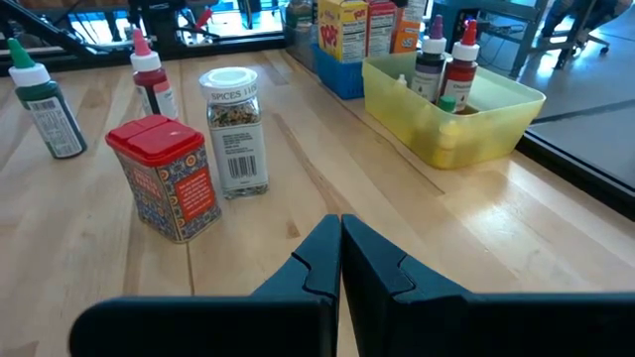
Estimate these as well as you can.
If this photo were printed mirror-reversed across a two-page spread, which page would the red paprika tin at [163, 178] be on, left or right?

right

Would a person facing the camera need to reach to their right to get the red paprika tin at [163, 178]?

yes

